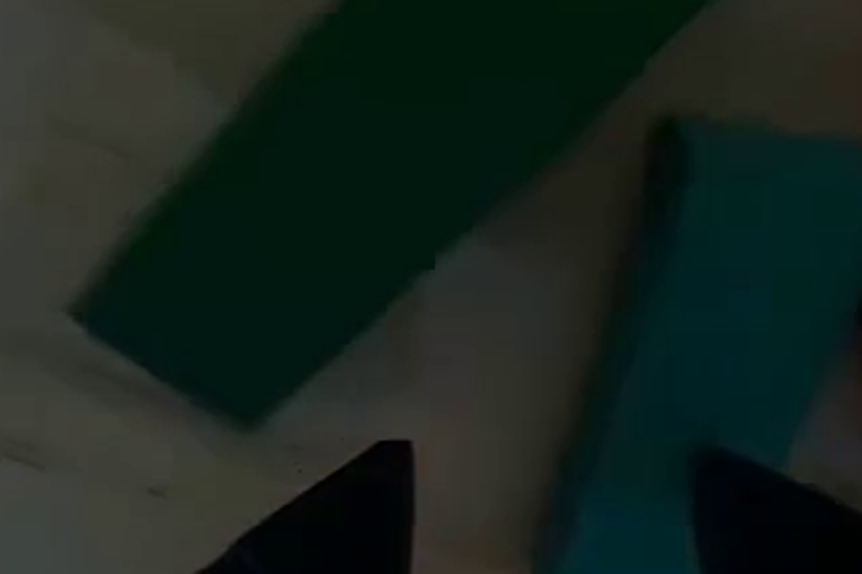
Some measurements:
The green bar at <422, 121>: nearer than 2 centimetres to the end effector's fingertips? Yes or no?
no
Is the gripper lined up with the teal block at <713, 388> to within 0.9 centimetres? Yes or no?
no
